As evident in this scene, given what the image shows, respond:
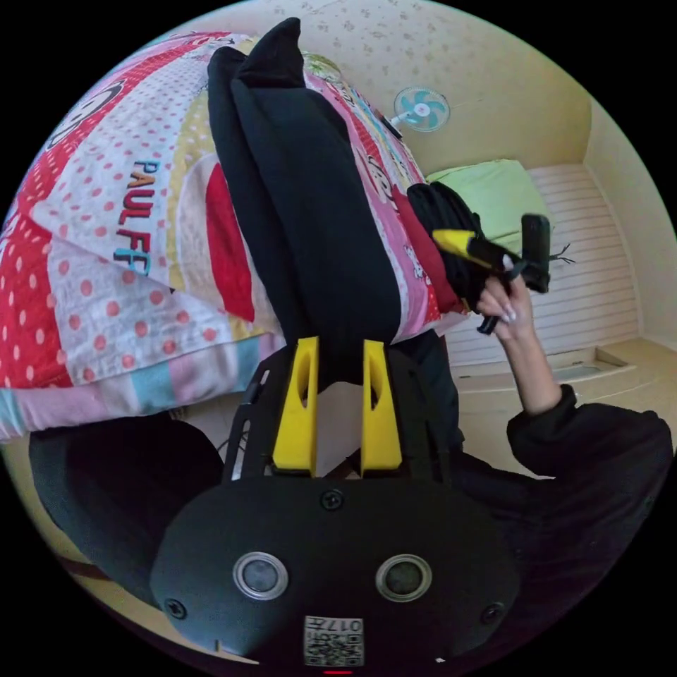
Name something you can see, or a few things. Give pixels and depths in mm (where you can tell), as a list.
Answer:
- wall fan [422,109]
- cartoon-print bed cover [106,247]
- green cover [486,190]: 1172 mm
- black pants [310,211]

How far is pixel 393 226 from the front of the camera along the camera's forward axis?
357mm

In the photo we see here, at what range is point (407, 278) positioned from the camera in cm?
34.2

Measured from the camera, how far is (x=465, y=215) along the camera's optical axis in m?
0.372

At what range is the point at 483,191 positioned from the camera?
1.192 meters

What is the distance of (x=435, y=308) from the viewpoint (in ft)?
1.451

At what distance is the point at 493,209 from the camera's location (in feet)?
3.956

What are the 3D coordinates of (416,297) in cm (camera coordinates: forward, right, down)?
(36.3, 14.2, -9.0)

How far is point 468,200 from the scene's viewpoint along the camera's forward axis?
4.248ft

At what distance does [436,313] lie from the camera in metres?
0.450
